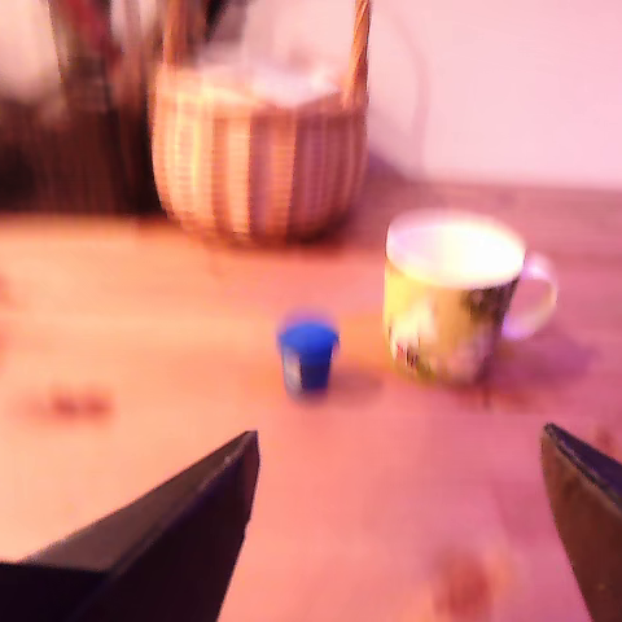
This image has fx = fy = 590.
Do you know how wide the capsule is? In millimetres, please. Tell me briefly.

I'd say 29 millimetres.

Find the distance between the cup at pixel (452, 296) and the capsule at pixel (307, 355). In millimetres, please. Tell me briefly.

approx 85 millimetres

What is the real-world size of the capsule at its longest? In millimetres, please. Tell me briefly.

Roughly 45 millimetres.

